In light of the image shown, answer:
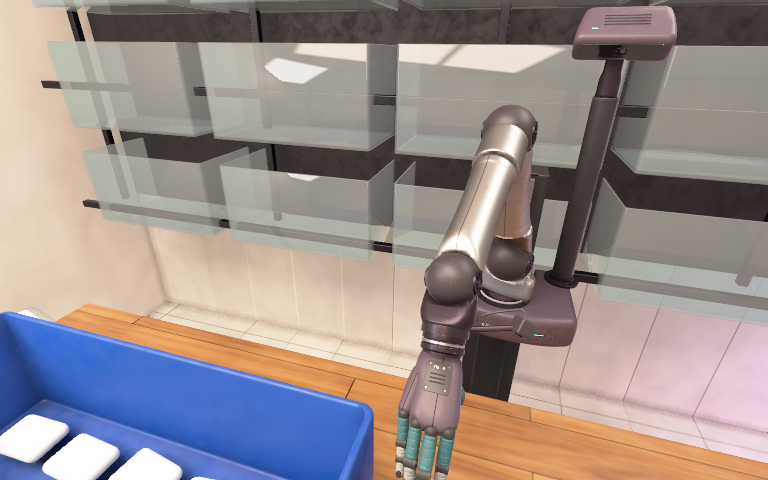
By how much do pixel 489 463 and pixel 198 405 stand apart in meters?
0.611

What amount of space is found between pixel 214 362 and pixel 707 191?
5.489 ft

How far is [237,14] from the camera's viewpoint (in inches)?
60.67

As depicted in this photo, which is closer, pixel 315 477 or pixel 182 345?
pixel 315 477

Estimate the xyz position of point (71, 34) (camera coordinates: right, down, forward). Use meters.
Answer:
(-1.497, -0.985, 1.857)

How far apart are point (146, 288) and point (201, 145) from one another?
1.177m

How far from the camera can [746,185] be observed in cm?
128.1

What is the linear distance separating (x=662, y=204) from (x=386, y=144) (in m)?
1.035

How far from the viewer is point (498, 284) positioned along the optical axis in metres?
0.996

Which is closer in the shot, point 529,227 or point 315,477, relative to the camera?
point 315,477

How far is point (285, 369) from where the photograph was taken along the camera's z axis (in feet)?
3.488

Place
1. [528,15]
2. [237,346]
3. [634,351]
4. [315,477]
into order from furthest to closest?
[634,351], [528,15], [237,346], [315,477]

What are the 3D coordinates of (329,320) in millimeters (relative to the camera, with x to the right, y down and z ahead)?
(-323, 477, 2295)

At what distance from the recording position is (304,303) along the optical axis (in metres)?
2.297

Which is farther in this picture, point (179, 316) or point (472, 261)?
point (179, 316)

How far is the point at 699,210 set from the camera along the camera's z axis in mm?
1352

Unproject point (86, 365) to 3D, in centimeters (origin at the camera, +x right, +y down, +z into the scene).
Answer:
(-63.0, 26.6, 82.1)

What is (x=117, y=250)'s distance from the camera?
224.4cm

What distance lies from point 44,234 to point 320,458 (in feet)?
6.401

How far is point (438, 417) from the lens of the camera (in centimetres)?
47.1

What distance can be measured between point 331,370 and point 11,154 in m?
1.772

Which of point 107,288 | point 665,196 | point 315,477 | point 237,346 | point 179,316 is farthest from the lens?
point 179,316

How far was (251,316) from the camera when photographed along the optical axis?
247.9 centimetres
